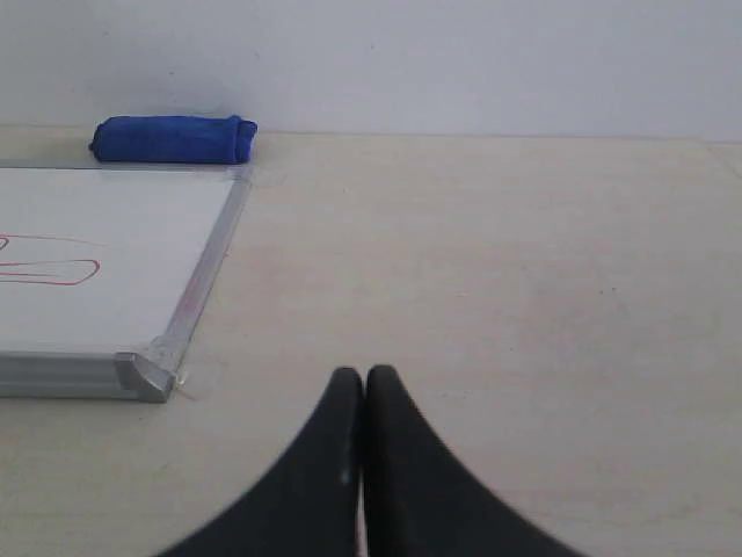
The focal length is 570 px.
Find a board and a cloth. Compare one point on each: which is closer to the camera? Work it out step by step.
Board: pixel (106, 267), depth ≈ 44.1 cm
Cloth: pixel (175, 138), depth ≈ 57.8 cm
Compare the depths: 44.1 < 57.8
Closer: board
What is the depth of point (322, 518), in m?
0.066
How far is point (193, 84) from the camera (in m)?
0.636
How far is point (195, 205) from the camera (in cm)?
51.9
